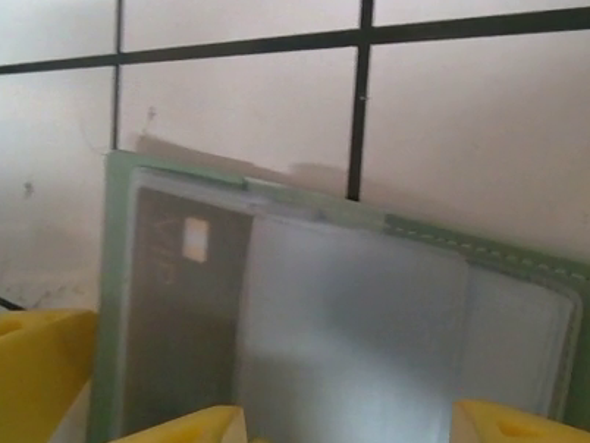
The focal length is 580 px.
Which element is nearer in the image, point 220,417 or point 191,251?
point 220,417

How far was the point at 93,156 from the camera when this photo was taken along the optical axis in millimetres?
207

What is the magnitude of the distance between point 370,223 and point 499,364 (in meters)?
0.040

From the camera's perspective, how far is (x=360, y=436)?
0.410 ft

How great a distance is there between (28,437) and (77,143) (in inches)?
4.01

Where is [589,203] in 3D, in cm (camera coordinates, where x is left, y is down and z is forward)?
(-5.2, -0.3, 9.8)

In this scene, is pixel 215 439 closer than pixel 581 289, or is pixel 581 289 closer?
pixel 215 439

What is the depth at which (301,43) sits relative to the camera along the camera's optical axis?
0.141 meters

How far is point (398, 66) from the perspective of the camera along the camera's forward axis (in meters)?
0.123

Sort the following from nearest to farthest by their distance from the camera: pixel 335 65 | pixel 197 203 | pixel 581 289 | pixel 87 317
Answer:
pixel 581 289
pixel 335 65
pixel 197 203
pixel 87 317

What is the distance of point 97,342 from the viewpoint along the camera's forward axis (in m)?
0.190

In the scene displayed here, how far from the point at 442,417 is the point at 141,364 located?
0.101m

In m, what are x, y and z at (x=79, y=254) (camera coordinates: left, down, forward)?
(0.078, 0.012, 0.216)

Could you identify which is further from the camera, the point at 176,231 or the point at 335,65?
the point at 176,231

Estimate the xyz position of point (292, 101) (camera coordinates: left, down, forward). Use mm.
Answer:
(0, -30, 144)

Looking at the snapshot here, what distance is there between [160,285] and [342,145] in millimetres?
75

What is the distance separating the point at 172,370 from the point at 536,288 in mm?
109

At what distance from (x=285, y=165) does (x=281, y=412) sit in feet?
0.199

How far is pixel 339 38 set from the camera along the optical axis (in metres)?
0.133

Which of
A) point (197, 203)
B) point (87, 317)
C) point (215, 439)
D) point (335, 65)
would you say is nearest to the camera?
point (215, 439)

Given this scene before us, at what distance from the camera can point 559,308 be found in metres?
0.101

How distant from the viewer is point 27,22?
0.236 meters

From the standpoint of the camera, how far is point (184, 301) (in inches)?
6.59
